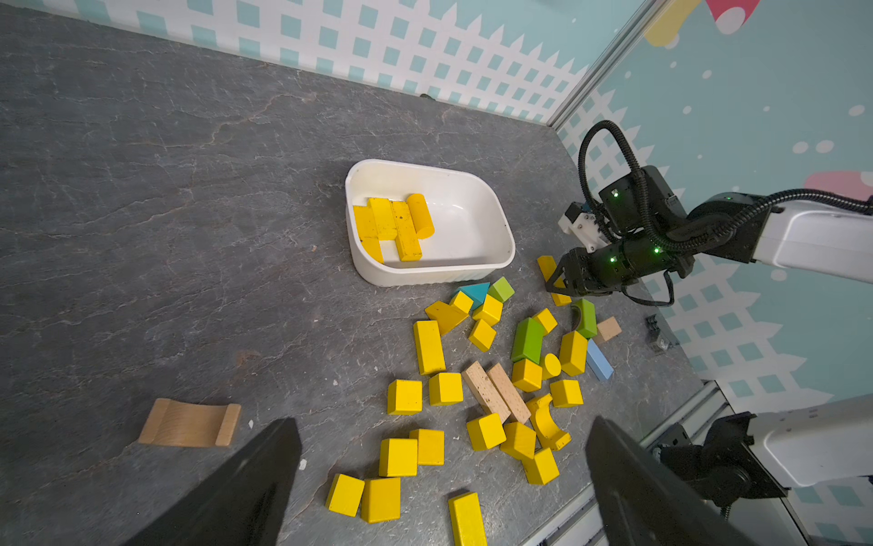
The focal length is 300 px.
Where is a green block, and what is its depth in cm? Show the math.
Pixel: (529, 332)
Edges: (525, 358), (533, 319)
Apparent span = √((533 - 525)² + (358 - 319)²) = 40 px
True span ≈ 5.9 cm
Distance = focal length · true span / apparent span = 300 · 5.9 / 40 = 44.2 cm
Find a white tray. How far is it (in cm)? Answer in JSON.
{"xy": [471, 245], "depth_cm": 51.2}
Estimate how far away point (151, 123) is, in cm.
36.6
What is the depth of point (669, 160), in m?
0.69
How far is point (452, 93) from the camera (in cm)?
72.5
